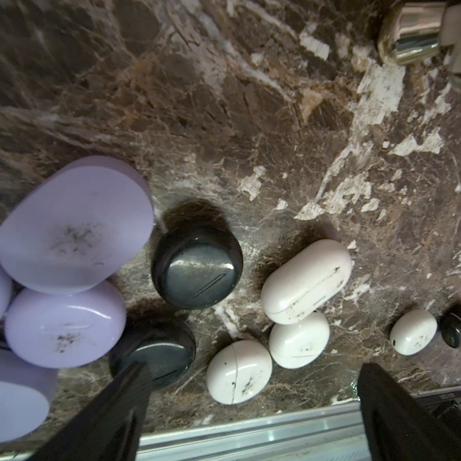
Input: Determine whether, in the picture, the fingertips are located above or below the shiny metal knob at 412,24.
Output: below
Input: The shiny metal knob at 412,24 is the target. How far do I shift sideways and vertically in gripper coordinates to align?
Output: right 7.3 centimetres; up 11.3 centimetres
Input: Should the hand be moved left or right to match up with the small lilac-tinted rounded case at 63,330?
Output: left
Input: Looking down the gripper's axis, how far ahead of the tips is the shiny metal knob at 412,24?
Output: roughly 8.3 centimetres
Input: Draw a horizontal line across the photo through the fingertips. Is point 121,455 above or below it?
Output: below
